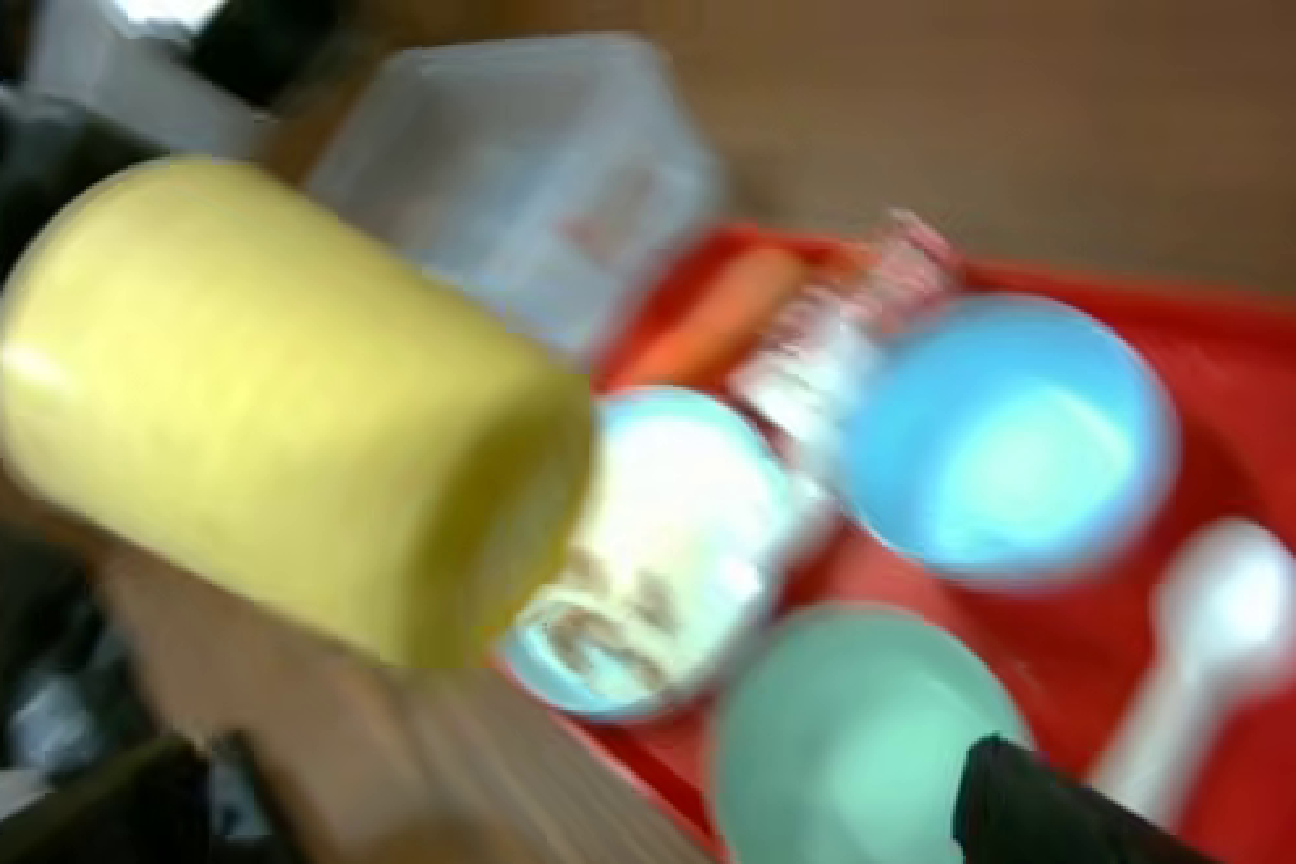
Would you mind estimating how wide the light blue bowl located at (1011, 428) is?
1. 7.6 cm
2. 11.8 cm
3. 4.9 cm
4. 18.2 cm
2.
